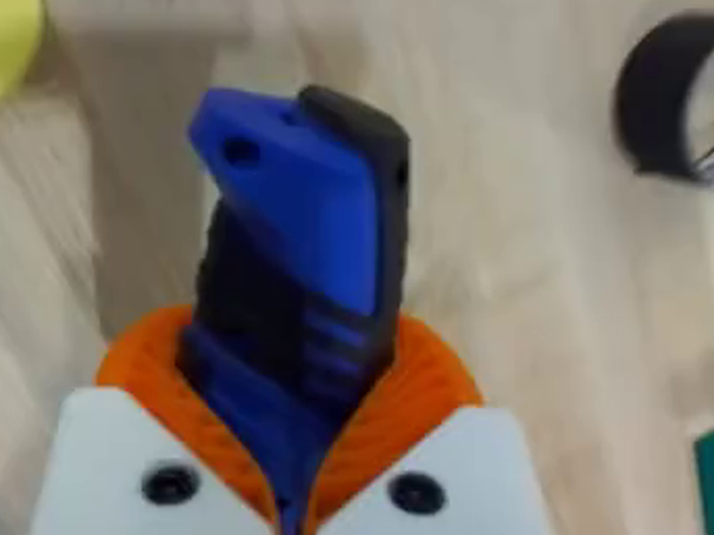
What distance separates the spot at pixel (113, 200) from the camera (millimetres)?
Around 329 millimetres
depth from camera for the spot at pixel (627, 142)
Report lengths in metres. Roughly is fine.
Around 0.42 metres
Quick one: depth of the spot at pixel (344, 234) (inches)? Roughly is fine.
Around 6 inches
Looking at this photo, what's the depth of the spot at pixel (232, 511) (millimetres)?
Around 112 millimetres
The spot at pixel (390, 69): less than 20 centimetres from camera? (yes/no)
No
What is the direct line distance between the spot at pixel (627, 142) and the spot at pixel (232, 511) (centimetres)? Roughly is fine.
Around 36 centimetres
